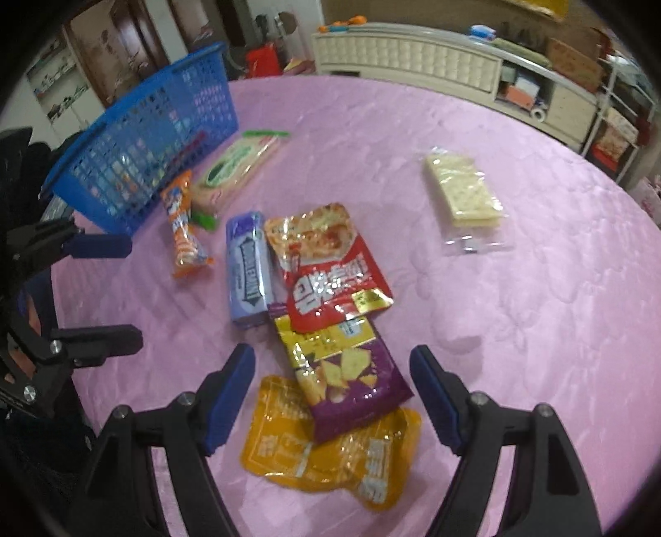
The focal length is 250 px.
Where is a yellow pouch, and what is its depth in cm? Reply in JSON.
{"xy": [368, 461], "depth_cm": 9.4}
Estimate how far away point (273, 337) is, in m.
0.137
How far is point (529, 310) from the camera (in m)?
0.122
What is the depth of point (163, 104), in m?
0.151
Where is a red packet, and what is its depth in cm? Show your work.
Position in the image: (334, 280)
Endpoints: (284, 277), (370, 253)
Span in the image = √((370 − 284)² + (277 − 253)²) = 89 px
Physical span ≈ 5.1 cm
Depth = focal length × physical span ÷ span in the image = 250 × 5.1 ÷ 89 = 14.3 cm
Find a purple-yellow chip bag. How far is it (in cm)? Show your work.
Position in the image: (350, 379)
Endpoints: (295, 374), (383, 343)
Span in the image = √((383 − 295)² + (374 − 343)²) = 93 px
Physical span ≈ 4.5 cm
Depth = focal length × physical span ÷ span in the image = 250 × 4.5 ÷ 93 = 12.1 cm
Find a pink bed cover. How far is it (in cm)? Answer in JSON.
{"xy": [354, 142], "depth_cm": 21.2}
